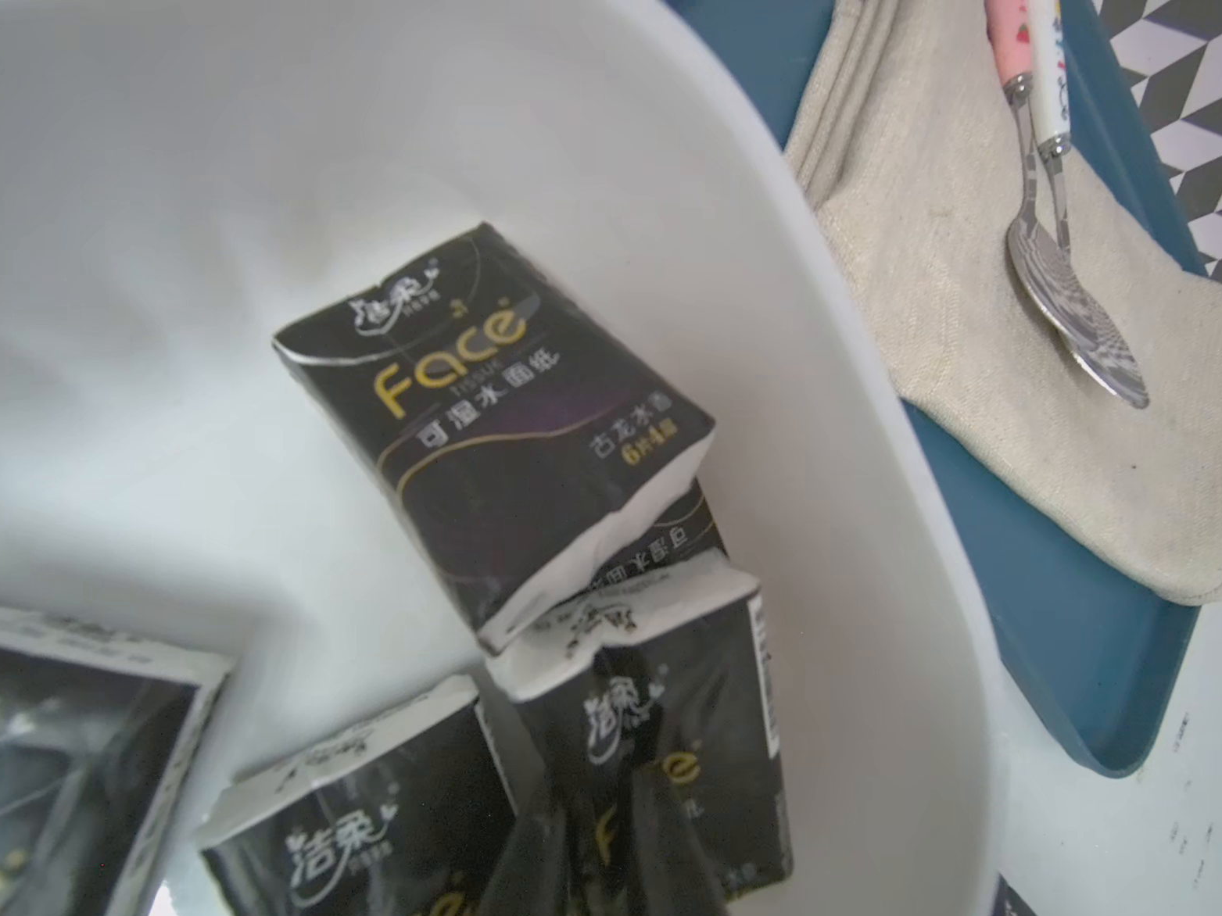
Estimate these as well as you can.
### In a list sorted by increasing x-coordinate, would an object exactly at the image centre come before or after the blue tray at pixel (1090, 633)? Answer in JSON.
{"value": "before"}

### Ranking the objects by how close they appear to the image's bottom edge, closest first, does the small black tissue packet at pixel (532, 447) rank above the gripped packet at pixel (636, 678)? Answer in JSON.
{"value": "no"}

